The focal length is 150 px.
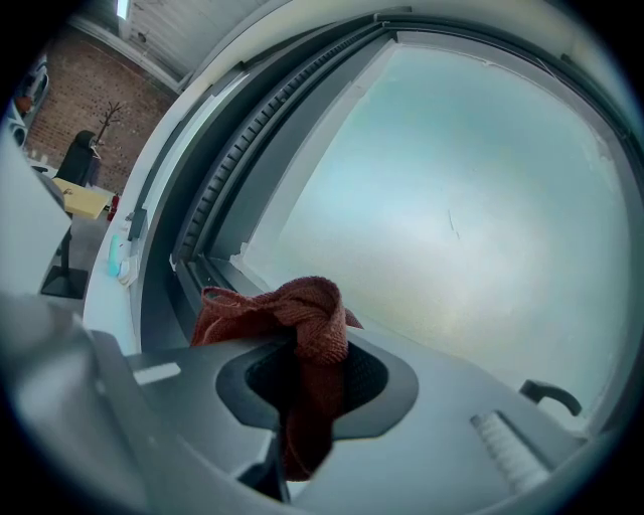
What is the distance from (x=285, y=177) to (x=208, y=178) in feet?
0.347

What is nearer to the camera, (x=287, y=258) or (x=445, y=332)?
(x=445, y=332)

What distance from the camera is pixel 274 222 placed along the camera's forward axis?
0.667 feet

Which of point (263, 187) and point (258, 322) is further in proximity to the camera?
point (263, 187)

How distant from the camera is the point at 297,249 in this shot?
0.594 ft

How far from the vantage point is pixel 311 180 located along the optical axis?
0.635ft

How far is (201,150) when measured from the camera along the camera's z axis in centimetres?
13.9

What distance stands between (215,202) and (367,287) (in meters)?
0.197

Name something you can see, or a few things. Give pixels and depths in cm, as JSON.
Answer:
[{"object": "cloth", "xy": [308, 346], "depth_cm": 7.1}]

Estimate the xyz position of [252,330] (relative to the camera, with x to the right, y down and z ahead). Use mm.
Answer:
(-46, 52, 88)

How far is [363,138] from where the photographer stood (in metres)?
0.176

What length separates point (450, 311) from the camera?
0.354ft

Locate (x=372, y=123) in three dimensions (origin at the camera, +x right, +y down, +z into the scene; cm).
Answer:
(7.4, -18.6, 17.5)

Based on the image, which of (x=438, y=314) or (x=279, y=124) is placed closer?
(x=438, y=314)

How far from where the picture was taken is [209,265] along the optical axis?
0.521 ft

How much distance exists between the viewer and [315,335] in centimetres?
7.3

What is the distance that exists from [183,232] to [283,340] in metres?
0.175

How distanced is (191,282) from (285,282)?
104 mm
